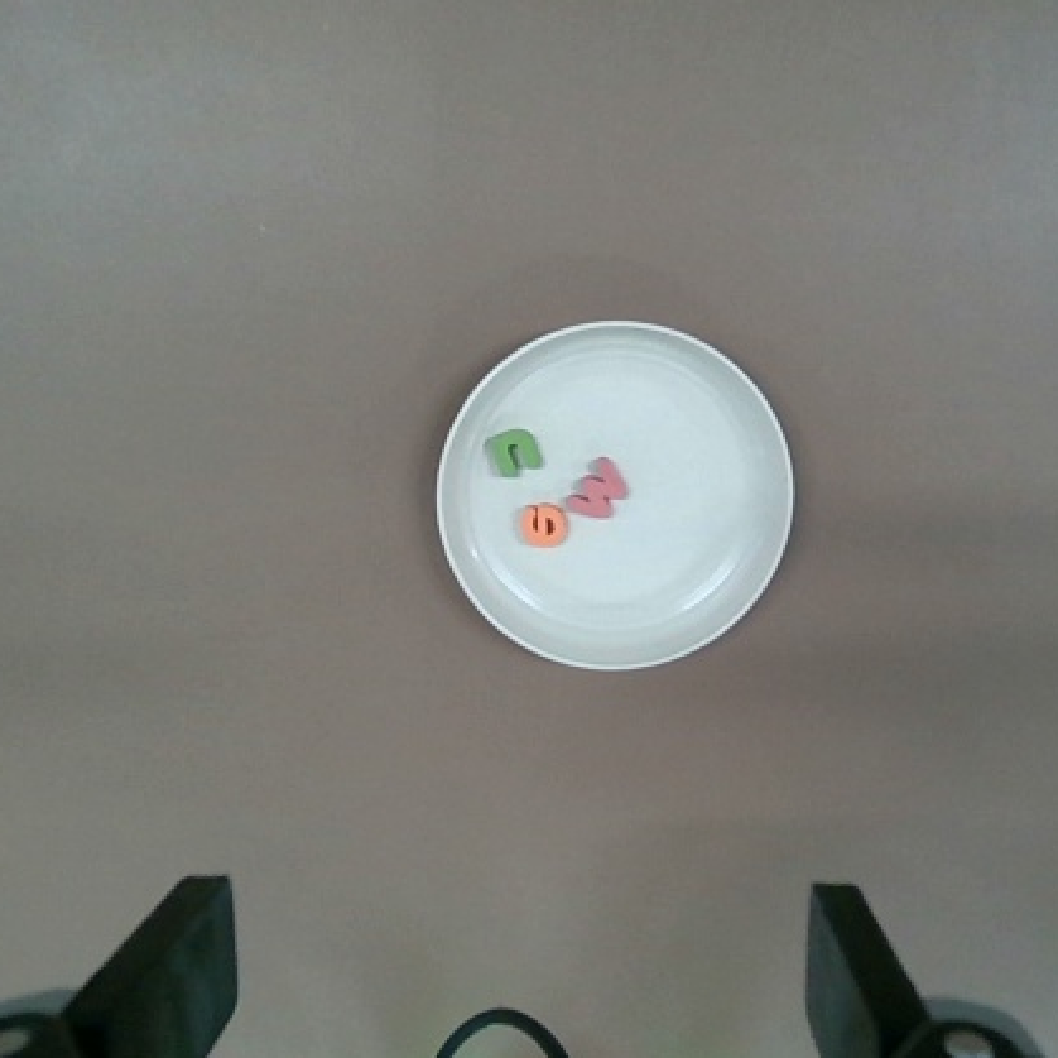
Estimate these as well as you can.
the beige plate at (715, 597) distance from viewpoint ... 57.0 centimetres
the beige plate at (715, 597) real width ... 19.8 centimetres
